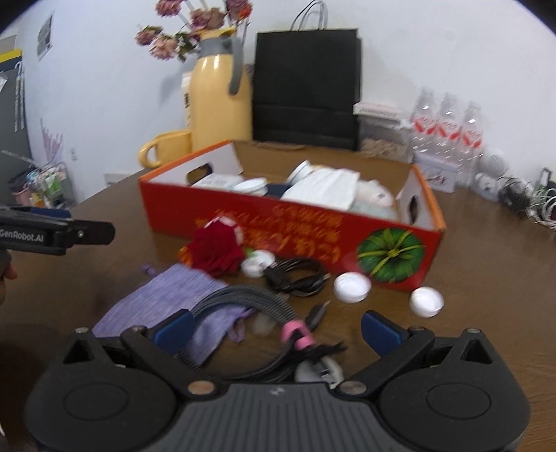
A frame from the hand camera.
> Which is the closer of the two, point (215, 199) or point (180, 324)?
Point (180, 324)
> Depth estimate for point (227, 75), please.
427 millimetres
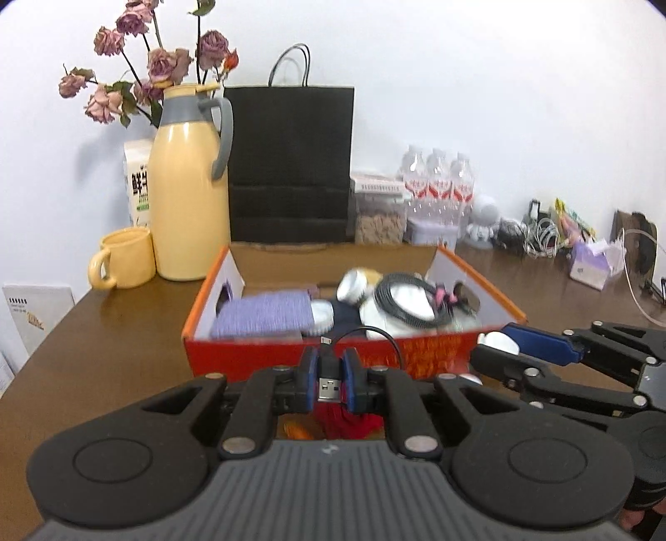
> Which is the closer of the two, point (363, 373) or point (475, 128)?
Point (363, 373)
> Depth estimate for point (372, 80), please.
603 millimetres
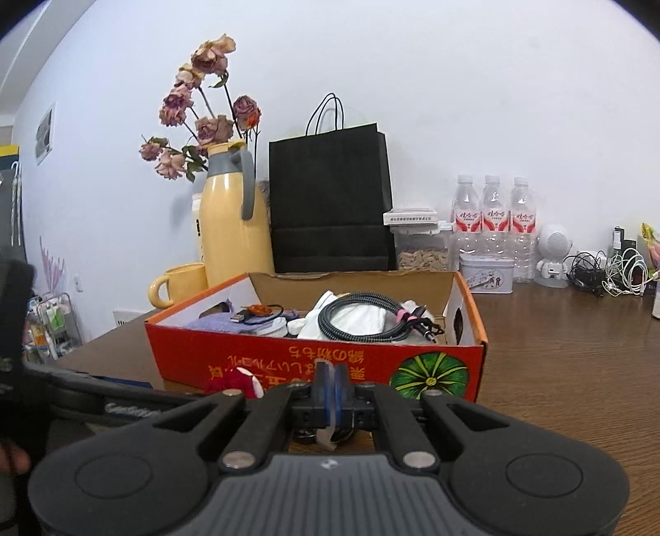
> Which is the closer of the two, point (137, 257) or point (79, 313)?
Point (137, 257)
> Depth estimate for point (513, 401), please.
231 millimetres
